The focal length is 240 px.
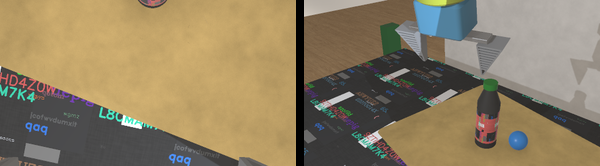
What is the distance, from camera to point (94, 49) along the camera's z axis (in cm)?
35.1

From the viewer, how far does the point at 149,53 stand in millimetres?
351

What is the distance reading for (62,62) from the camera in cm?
35.3

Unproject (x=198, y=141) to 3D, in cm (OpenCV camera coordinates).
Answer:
(7.5, 8.7, 36.4)

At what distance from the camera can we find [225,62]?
1.155 feet

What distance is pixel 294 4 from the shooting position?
0.34 metres

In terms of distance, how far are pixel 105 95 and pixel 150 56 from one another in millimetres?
88

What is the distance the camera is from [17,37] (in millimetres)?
350

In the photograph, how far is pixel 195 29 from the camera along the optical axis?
0.35 metres

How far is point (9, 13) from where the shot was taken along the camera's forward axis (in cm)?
34.7

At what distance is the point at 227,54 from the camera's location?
1.151 ft

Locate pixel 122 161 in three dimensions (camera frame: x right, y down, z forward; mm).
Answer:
(-38, 118, 368)

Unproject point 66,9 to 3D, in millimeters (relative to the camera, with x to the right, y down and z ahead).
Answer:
(-116, -104, 346)

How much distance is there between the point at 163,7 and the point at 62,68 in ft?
0.56
